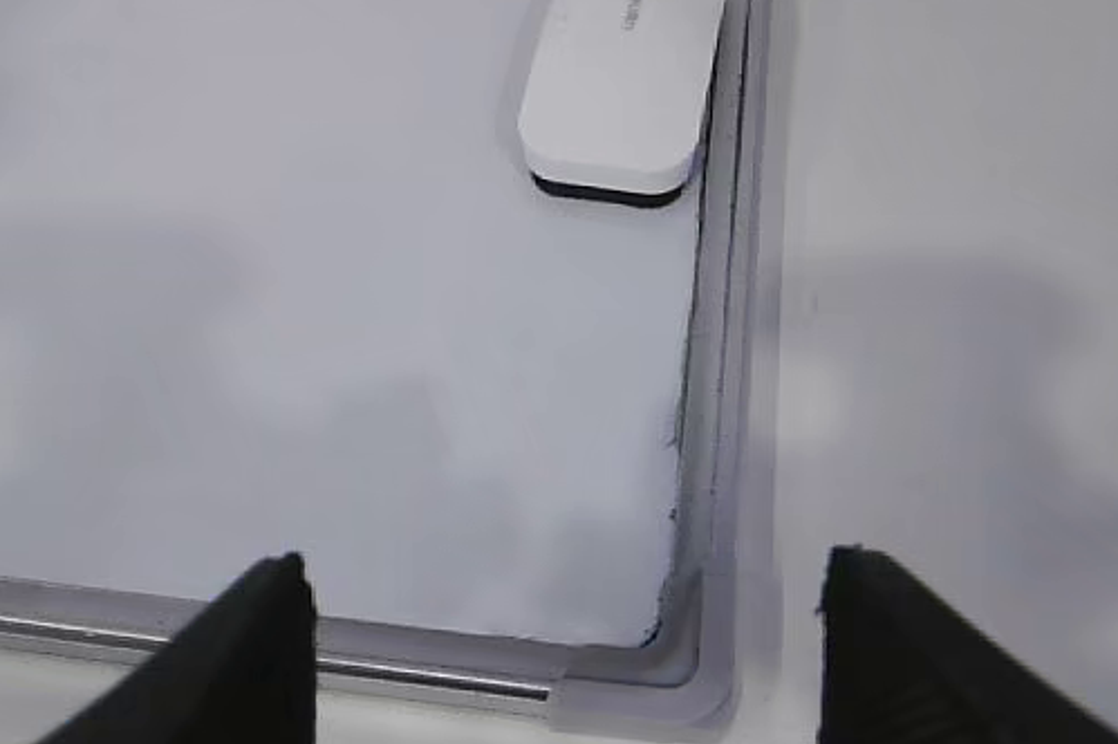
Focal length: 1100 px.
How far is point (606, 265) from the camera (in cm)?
37.0
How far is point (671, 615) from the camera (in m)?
0.301
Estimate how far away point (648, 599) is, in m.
0.308
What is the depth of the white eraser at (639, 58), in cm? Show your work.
Real size ≈ 6.1 cm
Opposite edges: (539, 40), (711, 72)
Size in the image = √((711 - 539)² + (72 - 40)²) = 175 px
Distance from the camera = focal length × real size / size in the image = 1100 × 6.1 / 175 = 38.3 cm
